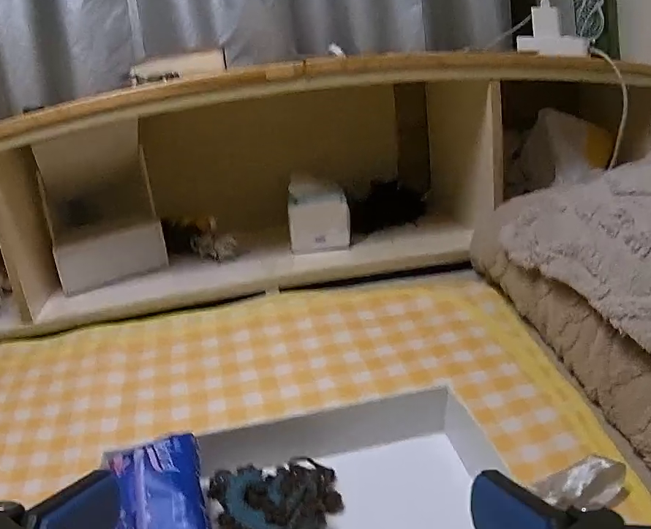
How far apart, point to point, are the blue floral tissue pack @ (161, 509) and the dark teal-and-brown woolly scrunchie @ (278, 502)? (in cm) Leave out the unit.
8.8
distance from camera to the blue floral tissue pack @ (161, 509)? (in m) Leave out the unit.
0.354
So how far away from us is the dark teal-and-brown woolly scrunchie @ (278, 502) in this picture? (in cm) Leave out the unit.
37.3
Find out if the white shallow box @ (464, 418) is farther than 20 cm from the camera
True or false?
true
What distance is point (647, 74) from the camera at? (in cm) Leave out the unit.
75.3
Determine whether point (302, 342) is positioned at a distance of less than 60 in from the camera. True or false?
true
